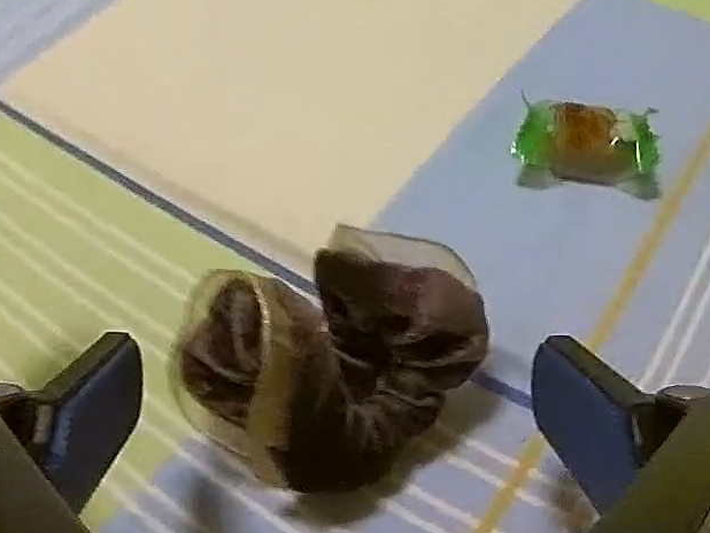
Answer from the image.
Is the claim 'the candy located at column 564, row 140 is nearer the camera than the brown velvet scrunchie' false?
Answer: yes
If I put my fingers on the left side of the candy located at column 564, row 140, from the camera's view, are they between the candy located at column 564, row 140 and the brown velvet scrunchie?
Answer: yes
If an outpainting tool extended the scene outward past the brown velvet scrunchie, away from the candy located at column 564, row 140, which border would grow, left or right?
Answer: left
Suppose a radar at the camera lens pinged once. Would the echo off the brown velvet scrunchie arrive before the echo off the candy located at column 564, row 140?
Answer: yes
Sliding a ruler held flat across the picture from its top edge downward, which of the brown velvet scrunchie or the candy located at column 564, row 140 does the ruler reach first?
Answer: the candy
